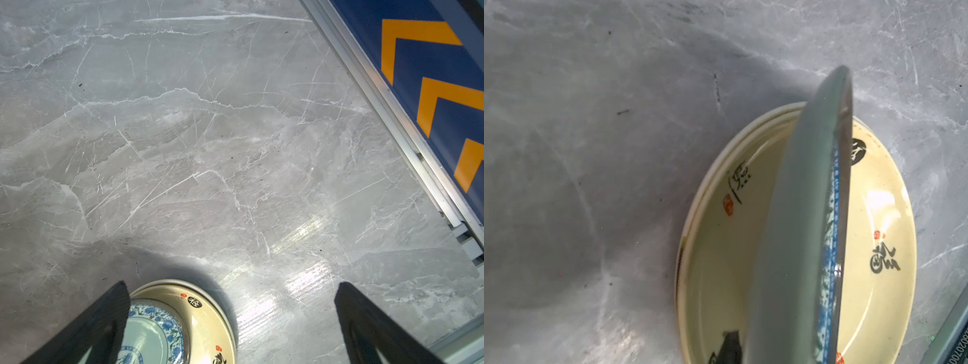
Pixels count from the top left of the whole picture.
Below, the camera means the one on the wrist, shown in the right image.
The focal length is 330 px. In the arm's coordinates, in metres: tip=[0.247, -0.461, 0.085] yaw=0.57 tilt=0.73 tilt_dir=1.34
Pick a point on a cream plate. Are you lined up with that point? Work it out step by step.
Cream plate: pixel (874, 280)
Going straight down, the gripper lands at: (692, 296)
Error right in the image ~ 0.120 m
Error up in the image ~ -0.016 m (measured parallel to the ground, though from here the point appears above the landing spot)
Image right, in the arm's axes = (cos(yaw), sin(yaw)) = (cos(0.57), sin(0.57)) = (0.842, 0.540)
Image up, in the arm's axes = (-sin(yaw), cos(yaw)) = (-0.540, 0.842)
Move = error right * image right + error up * image up = 0.120 * (0.842, 0.540) + (-0.016) * (-0.540, 0.842) = (0.110, 0.051) m
Target = tip + move = (0.247, -0.461) + (0.110, 0.051) = (0.357, -0.410) m
Distance to move = sqrt(0.110**2 + 0.051**2) = 0.121 m
Lined up (within 0.02 m)? 0.121 >= 0.02, so no
